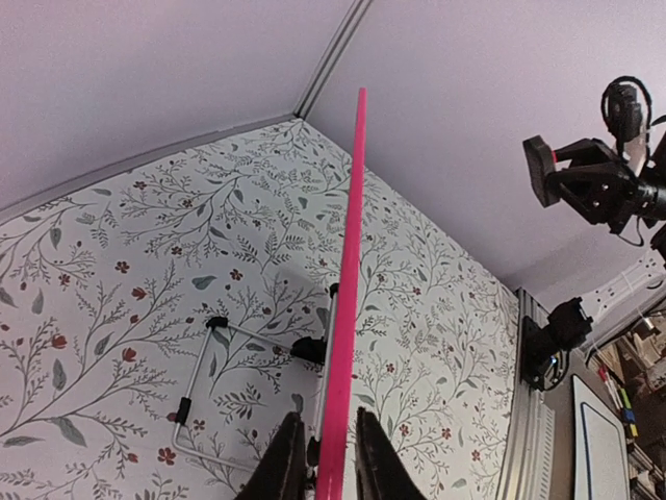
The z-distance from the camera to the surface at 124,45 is 0.335 m.
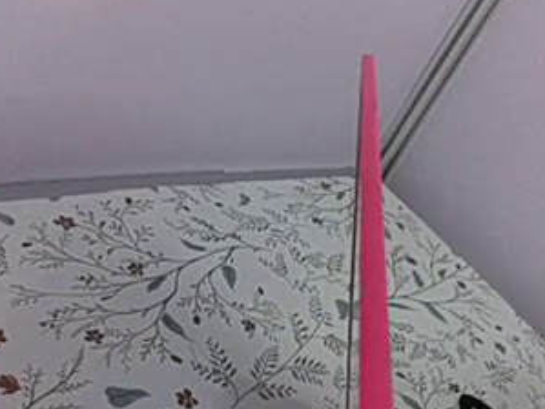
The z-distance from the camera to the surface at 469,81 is 0.845 m.
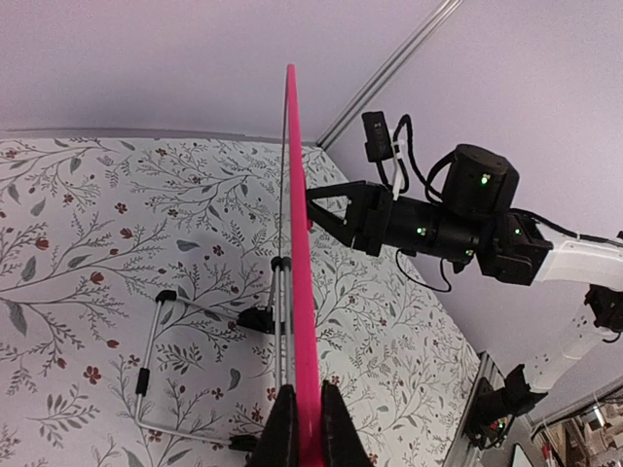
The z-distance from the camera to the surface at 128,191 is 0.396 m.
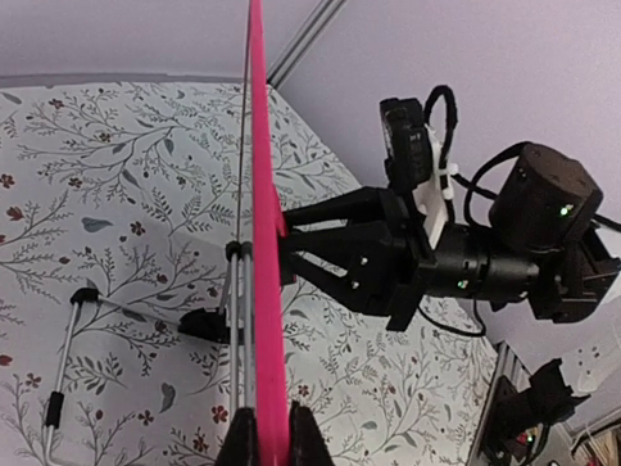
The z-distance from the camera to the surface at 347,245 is 0.279 m.
